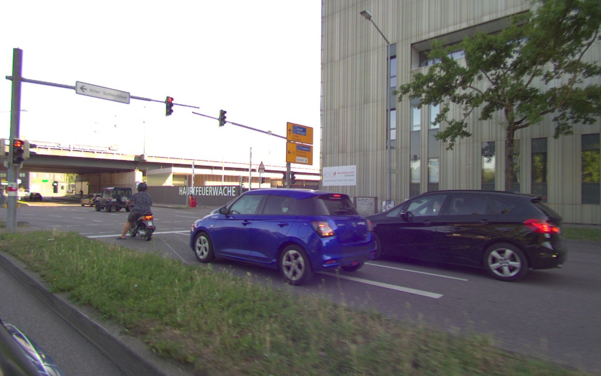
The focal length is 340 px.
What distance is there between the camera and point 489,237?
19.6ft

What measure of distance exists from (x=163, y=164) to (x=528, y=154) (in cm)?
5279

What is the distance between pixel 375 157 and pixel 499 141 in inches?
335

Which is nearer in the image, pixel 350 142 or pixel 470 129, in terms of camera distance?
pixel 470 129

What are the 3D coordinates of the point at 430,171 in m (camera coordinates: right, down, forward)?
(9.08, -1.14, 23.44)

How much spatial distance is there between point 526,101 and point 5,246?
20.8m

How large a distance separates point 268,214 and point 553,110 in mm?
16554

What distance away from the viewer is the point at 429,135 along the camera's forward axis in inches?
917

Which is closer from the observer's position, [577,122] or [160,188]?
[577,122]

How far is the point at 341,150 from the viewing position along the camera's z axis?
92.3ft

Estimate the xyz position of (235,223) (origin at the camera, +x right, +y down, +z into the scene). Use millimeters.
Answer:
(-1160, 621, 5998)

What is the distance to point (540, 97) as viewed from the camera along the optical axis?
626 inches

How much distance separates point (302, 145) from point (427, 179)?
9021 mm

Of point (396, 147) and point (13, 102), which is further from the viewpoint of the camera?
point (396, 147)

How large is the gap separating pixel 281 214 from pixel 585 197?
65.1 ft

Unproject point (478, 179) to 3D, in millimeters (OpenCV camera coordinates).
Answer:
(11289, -513, 21207)

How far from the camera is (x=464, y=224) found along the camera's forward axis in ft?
20.5

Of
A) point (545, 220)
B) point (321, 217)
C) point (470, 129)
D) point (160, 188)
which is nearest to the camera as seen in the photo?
point (321, 217)

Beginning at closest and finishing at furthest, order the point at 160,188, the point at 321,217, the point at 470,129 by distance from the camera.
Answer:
the point at 321,217
the point at 470,129
the point at 160,188

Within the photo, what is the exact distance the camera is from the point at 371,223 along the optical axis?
5.71 metres

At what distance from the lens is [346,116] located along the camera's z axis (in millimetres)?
27837

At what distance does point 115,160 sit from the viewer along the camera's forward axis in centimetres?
5242

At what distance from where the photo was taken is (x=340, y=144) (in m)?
28.1
